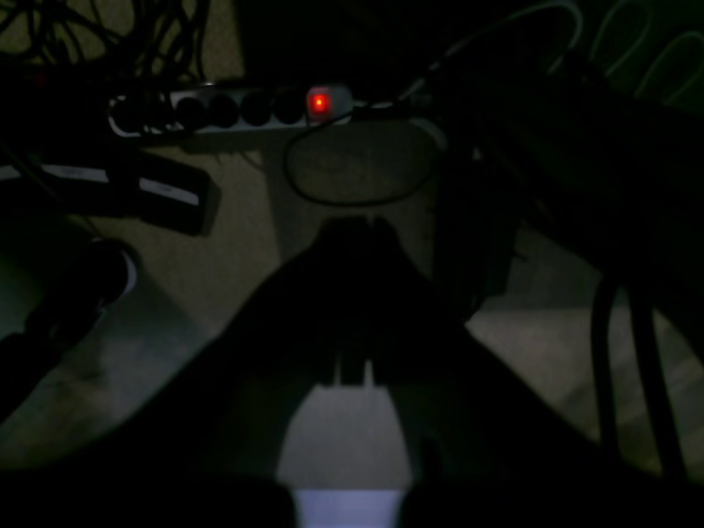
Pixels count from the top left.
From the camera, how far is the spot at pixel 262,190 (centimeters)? 55.5 centimeters
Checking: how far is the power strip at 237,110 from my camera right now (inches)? 16.9 inches
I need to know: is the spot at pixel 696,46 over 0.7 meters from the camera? no
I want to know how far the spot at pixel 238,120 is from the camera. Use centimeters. 43.2 centimeters
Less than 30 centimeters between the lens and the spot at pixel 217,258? no
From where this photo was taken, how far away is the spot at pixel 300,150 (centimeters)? 52.6 centimeters
